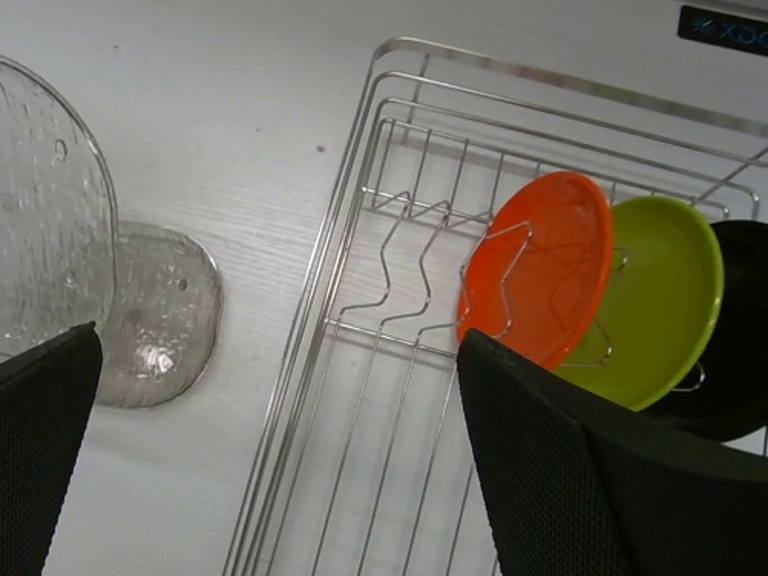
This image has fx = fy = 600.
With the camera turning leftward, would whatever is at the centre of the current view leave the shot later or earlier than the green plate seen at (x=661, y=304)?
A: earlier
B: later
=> B
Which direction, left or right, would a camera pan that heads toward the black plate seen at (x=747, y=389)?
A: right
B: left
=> A
